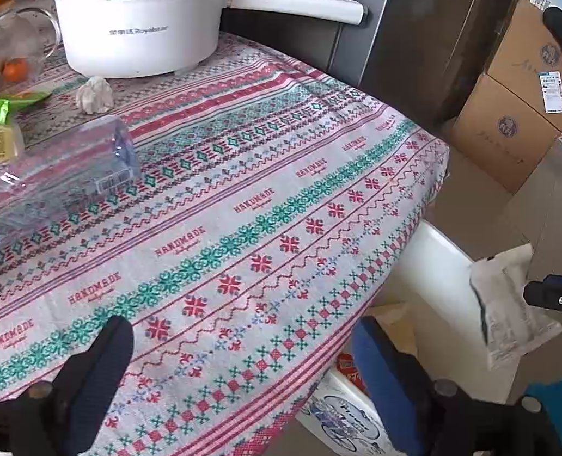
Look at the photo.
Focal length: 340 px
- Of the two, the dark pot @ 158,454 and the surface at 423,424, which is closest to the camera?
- I can't tell, because I don't see any dark pot.
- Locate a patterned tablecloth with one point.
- 256,196
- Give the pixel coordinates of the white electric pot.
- 140,11
